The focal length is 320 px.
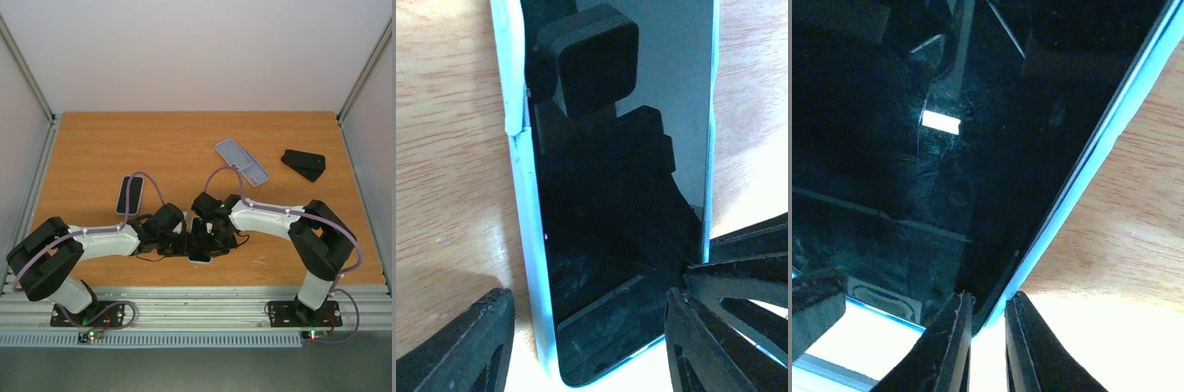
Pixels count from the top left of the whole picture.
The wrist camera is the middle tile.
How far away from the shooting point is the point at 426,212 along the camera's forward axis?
80 millimetres

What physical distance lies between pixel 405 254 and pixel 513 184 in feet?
0.107

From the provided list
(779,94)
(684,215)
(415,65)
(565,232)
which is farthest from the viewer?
(779,94)

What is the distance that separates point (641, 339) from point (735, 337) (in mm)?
62

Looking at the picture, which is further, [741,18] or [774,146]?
[774,146]

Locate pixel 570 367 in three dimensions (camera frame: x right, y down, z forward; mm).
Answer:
(-7, 56, 104)

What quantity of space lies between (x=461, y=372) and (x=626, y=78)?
84mm

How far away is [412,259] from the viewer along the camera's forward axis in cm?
8.0

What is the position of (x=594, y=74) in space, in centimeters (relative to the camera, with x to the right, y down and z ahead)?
(0.1, -3.3, 8.6)

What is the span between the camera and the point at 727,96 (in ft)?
0.448

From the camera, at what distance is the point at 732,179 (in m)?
0.151

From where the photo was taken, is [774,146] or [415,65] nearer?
[415,65]

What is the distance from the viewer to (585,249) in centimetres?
9.8

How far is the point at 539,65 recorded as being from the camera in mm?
77

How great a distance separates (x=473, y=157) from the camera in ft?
0.274

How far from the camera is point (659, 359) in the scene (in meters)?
0.147

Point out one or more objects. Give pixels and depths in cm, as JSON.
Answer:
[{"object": "light-blue phone case", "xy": [526, 212], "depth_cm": 8.5}]

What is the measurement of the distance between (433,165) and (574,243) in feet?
0.144
